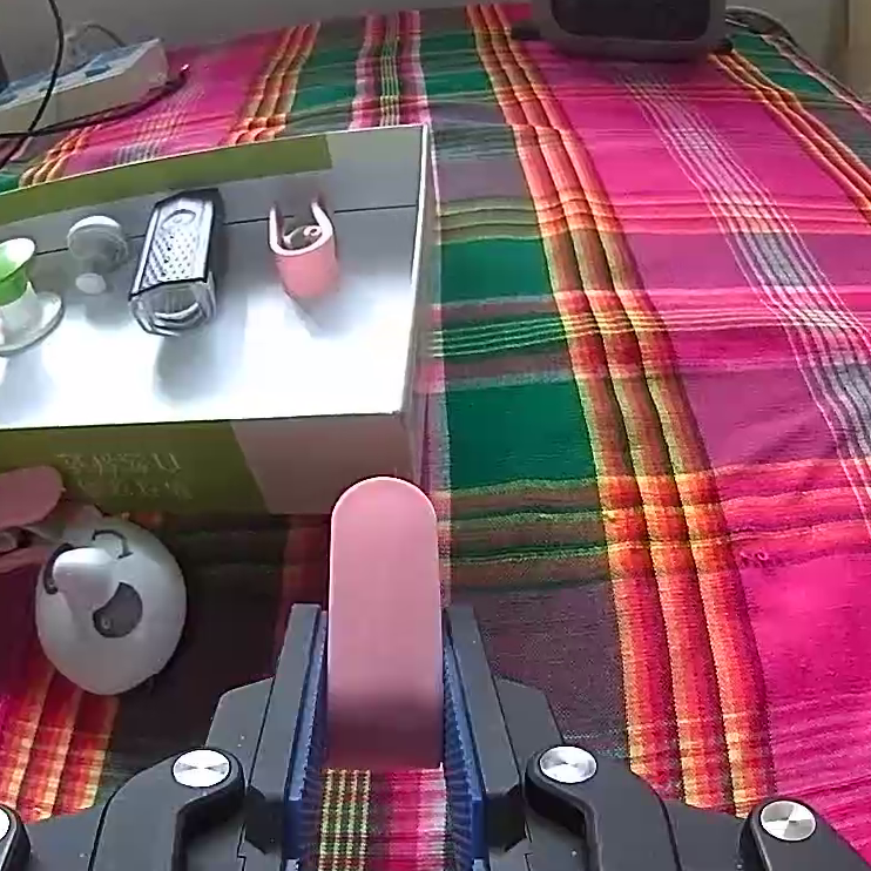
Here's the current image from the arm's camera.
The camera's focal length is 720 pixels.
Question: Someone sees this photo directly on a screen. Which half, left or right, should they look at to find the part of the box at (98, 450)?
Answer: Left.

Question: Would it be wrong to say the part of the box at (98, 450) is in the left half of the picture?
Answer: No.

